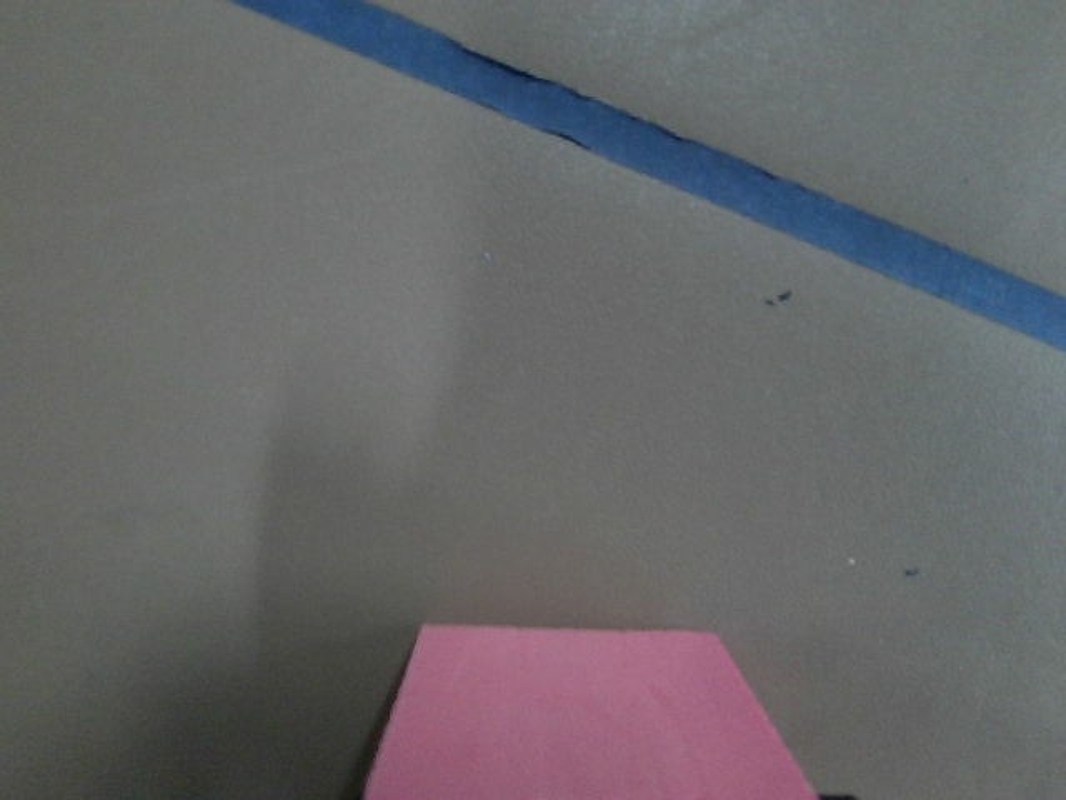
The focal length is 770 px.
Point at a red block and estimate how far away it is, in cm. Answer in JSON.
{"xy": [575, 714], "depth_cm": 12.6}
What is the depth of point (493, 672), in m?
0.140
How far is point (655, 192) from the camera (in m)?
0.156
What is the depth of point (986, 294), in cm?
15.9
